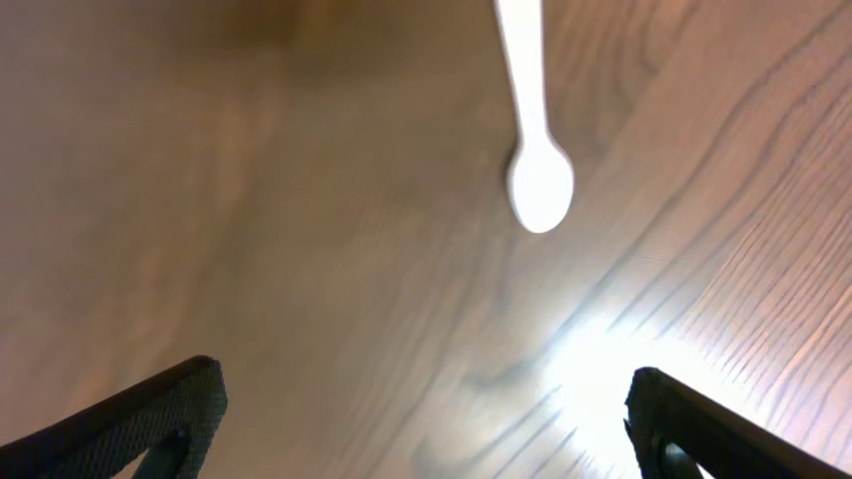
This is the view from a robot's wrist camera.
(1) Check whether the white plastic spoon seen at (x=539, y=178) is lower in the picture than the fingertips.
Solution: No.
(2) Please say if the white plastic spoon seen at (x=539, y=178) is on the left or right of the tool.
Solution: Right, that's it.
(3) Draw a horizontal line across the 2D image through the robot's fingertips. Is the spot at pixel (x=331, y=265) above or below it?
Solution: In the 2D image, the spot at pixel (x=331, y=265) is above the robot's fingertips.
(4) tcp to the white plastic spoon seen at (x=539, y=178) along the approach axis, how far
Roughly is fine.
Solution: The white plastic spoon seen at (x=539, y=178) is 17 cm ahead.
